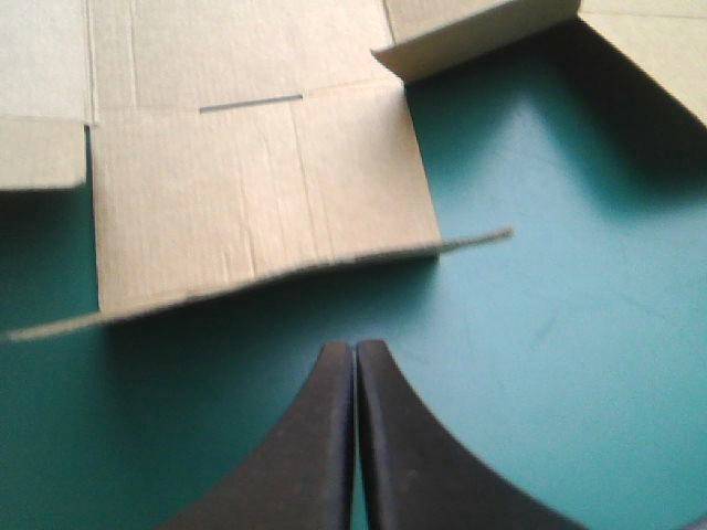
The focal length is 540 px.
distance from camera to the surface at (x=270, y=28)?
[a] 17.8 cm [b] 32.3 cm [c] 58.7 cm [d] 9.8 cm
[b] 32.3 cm
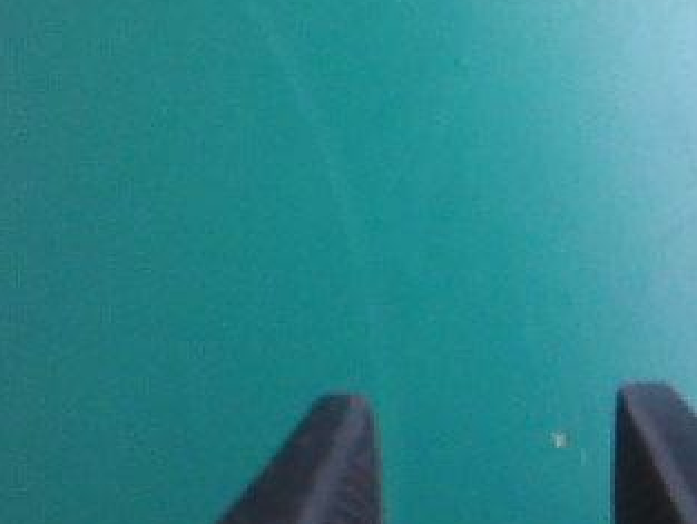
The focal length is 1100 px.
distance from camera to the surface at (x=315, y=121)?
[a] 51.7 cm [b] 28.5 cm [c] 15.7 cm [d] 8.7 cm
[a] 51.7 cm
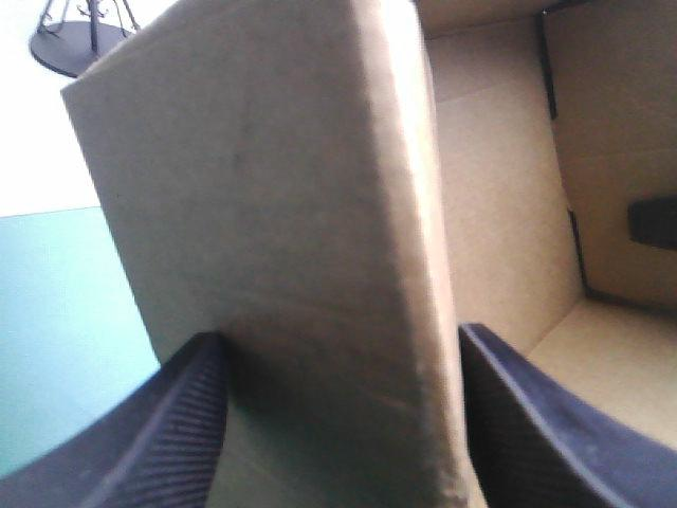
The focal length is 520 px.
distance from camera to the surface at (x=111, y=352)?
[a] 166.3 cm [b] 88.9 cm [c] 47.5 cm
[c] 47.5 cm
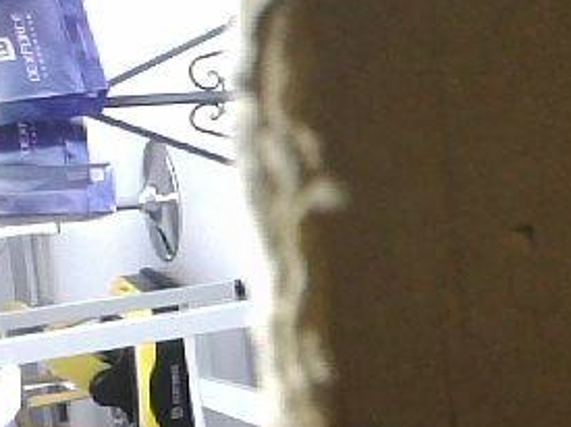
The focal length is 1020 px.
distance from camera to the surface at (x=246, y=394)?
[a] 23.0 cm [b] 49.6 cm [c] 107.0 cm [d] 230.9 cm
[d] 230.9 cm
